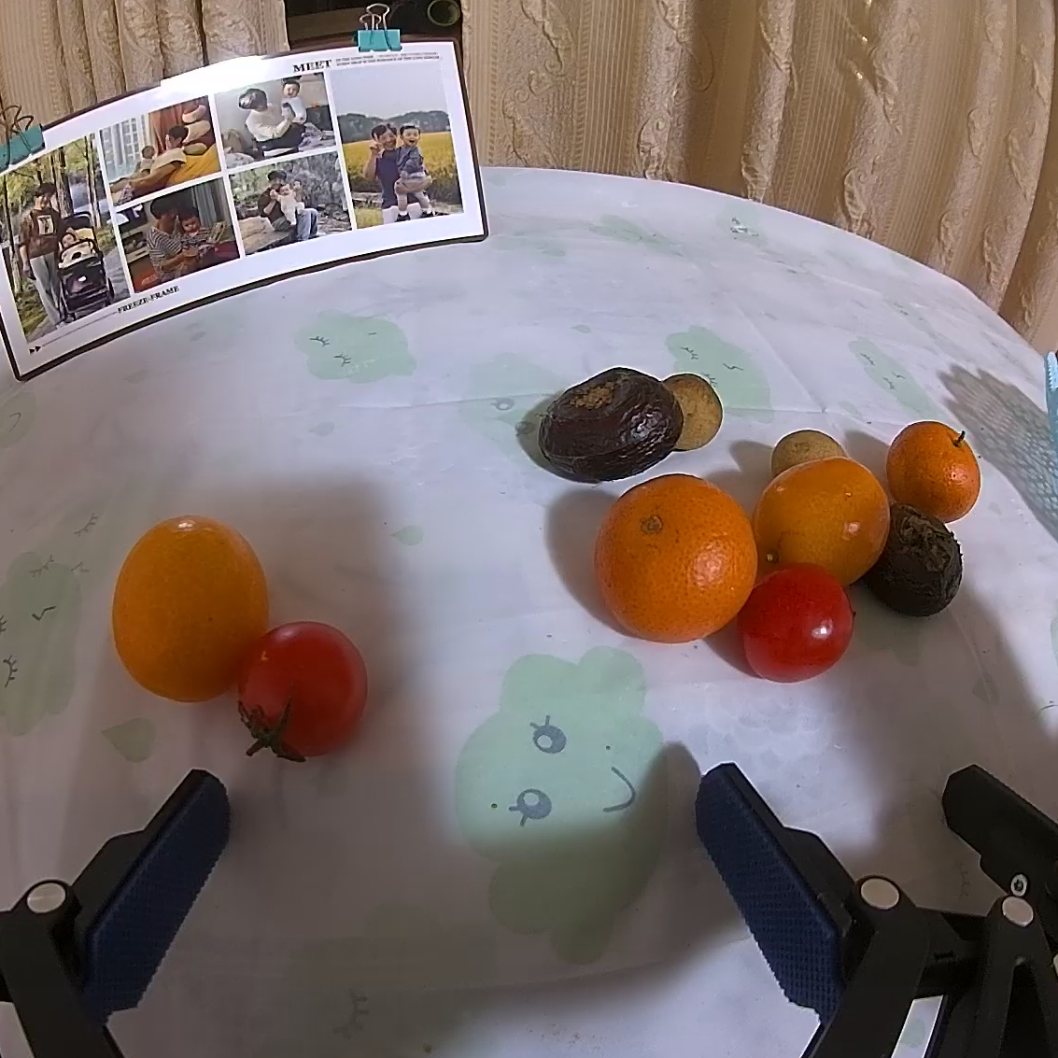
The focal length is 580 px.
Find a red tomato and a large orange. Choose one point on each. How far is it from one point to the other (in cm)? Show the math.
Red tomato: pixel (304, 686), depth ≈ 10.5 cm
Large orange: pixel (190, 606), depth ≈ 10.6 cm
Offset across the image ≈ 2.9 cm
Depth offset = 10.6 − 10.5 = 0.1 cm
Total distance = √(offset across the image² + depth offset²) = √(2.9² + 0.1²) = 2.9 cm
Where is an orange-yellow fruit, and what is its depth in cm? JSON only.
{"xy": [823, 514], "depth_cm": 12.2}
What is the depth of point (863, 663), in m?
0.128
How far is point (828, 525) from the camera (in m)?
0.121
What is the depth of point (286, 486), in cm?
16.8
